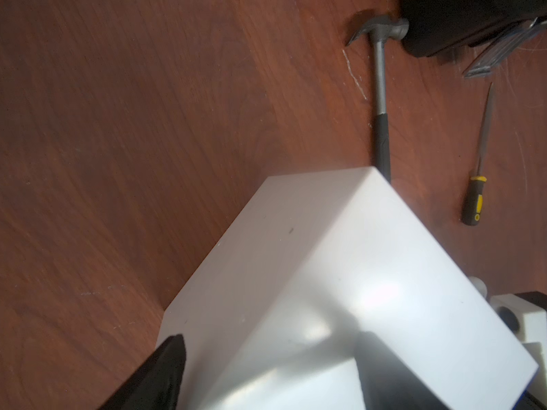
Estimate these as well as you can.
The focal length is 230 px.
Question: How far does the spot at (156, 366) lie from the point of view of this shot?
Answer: 7.2 centimetres

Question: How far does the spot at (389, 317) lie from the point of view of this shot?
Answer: 10.9 centimetres

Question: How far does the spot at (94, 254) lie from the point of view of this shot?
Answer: 18.8 centimetres

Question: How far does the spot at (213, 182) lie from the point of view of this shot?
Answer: 21.1 centimetres

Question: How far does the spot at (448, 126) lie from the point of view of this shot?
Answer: 29.1 centimetres

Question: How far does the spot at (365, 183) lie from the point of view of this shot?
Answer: 10.3 centimetres

